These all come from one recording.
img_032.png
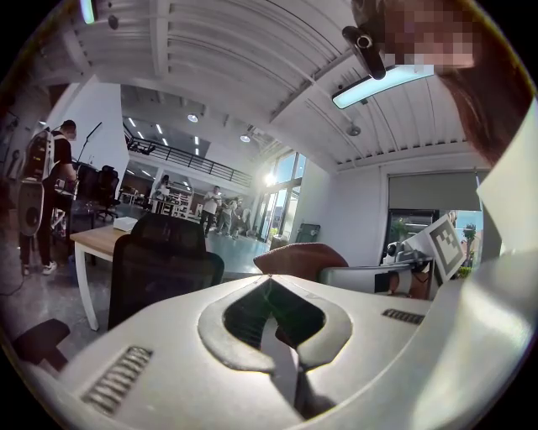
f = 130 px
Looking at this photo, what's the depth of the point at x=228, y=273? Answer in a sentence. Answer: The camera sees the point at x=228, y=273 at a depth of 179 cm.
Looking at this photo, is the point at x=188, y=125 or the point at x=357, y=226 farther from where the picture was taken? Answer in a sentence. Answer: When the point at x=188, y=125 and the point at x=357, y=226 are compared by camera distance, the farther is the point at x=188, y=125.
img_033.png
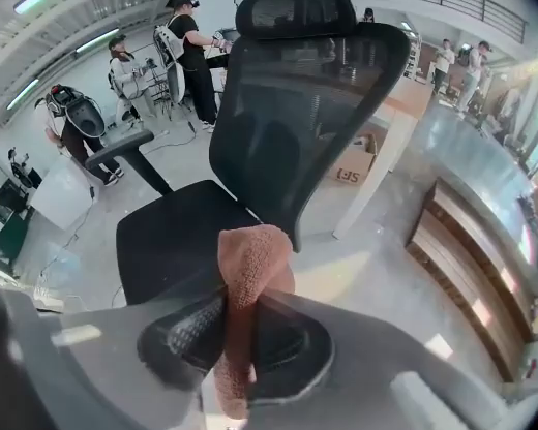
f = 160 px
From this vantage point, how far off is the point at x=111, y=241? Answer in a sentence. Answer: The photo places the point at x=111, y=241 at a depth of 95 cm.
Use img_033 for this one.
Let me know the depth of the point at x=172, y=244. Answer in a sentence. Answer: The z-distance from the camera to the point at x=172, y=244 is 43 cm.
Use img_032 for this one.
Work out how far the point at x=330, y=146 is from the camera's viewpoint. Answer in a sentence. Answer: From the lens, the point at x=330, y=146 is about 235 cm away.
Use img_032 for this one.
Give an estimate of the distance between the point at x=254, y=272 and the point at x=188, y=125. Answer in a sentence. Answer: The actual distance between the point at x=254, y=272 and the point at x=188, y=125 is close to 832 cm.
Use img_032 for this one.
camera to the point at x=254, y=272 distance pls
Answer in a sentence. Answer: The camera's distance to the point at x=254, y=272 comes out to 204 cm.
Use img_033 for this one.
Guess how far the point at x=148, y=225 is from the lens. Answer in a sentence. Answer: Looking through the camera, the point at x=148, y=225 is about 45 cm away.
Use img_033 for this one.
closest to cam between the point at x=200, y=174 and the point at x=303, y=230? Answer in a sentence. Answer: Of the point at x=200, y=174 and the point at x=303, y=230, the shallower in depth is the point at x=303, y=230.
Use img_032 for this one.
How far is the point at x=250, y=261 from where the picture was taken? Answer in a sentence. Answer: The point at x=250, y=261 has a depth from the camera of 266 cm.
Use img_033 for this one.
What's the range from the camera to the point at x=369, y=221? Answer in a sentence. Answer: The camera sees the point at x=369, y=221 at a depth of 102 cm.
